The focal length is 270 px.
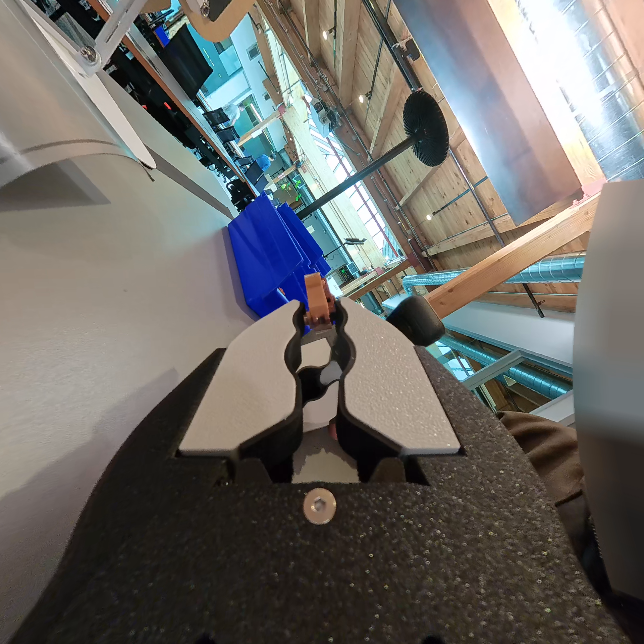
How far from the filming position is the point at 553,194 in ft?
6.673

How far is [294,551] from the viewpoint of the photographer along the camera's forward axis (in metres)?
0.044

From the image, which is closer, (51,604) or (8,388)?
(51,604)

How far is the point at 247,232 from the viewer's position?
48.8cm

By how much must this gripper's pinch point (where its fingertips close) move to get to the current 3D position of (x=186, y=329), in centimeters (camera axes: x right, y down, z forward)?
(-10.7, 1.6, 7.1)

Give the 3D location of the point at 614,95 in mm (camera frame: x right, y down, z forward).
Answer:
(1485, -1152, 1371)

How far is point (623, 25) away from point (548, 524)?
289.6cm

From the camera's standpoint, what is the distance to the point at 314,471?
0.906 ft

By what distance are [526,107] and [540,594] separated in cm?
287.6

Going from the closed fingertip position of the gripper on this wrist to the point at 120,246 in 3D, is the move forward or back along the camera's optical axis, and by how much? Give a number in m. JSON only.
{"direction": "forward", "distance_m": 0.054}

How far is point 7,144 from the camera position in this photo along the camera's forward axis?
0.321 ft

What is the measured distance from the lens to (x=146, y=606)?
0.128ft

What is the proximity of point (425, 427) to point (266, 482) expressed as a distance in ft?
0.131

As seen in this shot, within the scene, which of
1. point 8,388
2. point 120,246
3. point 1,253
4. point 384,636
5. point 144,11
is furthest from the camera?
point 144,11

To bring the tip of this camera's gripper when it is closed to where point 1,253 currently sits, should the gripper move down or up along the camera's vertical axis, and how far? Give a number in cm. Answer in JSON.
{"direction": "up", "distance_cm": 2.1}

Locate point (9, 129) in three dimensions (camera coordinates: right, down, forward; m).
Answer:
(-0.114, -0.070, 0.098)

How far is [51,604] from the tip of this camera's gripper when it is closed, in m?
0.122

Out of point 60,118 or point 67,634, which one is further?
point 60,118

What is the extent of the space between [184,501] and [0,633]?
6.9 cm

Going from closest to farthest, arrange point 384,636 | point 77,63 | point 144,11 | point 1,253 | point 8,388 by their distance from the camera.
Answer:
point 384,636 → point 8,388 → point 1,253 → point 77,63 → point 144,11

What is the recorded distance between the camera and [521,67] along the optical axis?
1.901 metres

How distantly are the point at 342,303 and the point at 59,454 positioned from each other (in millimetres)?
120

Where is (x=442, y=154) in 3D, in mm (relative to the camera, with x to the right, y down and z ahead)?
(703, -974, 1571)

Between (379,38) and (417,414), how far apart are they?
558.0 cm

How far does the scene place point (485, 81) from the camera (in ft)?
6.412

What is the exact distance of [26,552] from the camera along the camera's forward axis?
78mm
